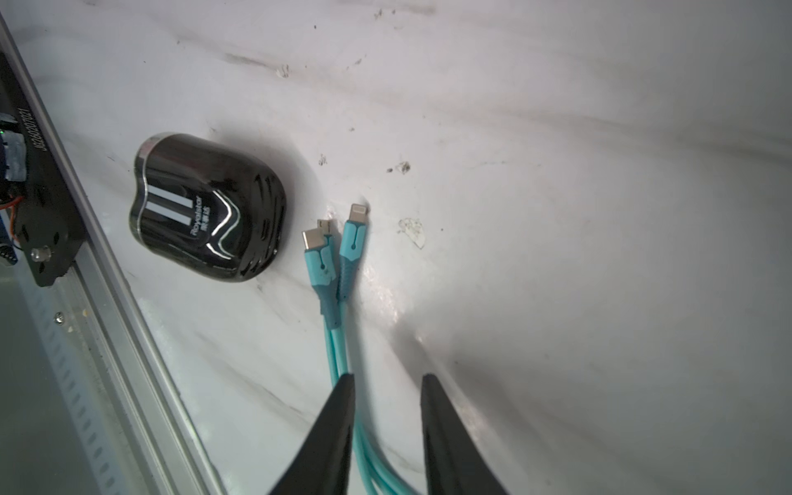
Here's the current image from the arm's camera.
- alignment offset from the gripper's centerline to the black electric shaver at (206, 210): 7.4 centimeters left; 4.7 centimeters up
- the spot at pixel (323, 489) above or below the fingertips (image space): below
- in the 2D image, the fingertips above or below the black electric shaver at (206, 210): below
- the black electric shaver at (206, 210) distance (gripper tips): 9.7 centimeters
